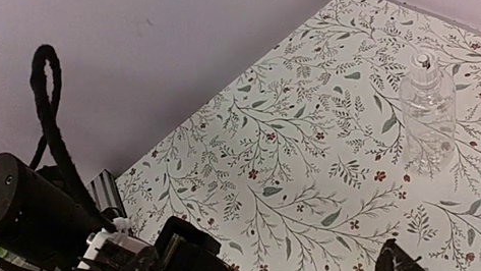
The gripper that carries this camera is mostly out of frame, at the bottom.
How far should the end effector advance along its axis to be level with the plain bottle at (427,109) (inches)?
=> Roughly 12.5 in.
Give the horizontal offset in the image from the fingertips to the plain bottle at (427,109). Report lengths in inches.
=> Looks like 8.7 in right.
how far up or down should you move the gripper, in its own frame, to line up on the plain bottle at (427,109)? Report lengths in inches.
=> The gripper should go 5.0 in down.
